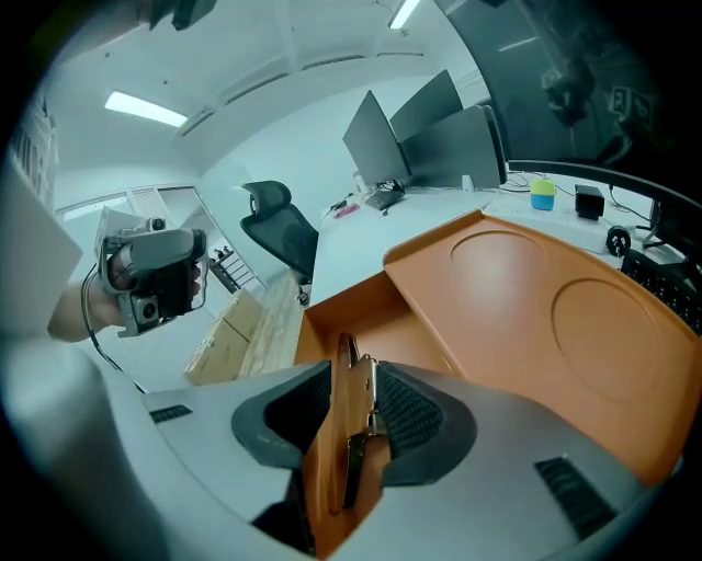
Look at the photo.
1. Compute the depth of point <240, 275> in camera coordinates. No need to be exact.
Roughly 297 centimetres.
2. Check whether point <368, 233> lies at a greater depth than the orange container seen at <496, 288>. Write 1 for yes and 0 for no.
1
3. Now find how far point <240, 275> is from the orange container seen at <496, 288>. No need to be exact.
Roughly 374 centimetres.
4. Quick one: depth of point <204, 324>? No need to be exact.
Roughly 152 centimetres.
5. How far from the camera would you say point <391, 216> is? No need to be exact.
Roughly 58 centimetres.
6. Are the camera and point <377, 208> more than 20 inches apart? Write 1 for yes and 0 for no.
1
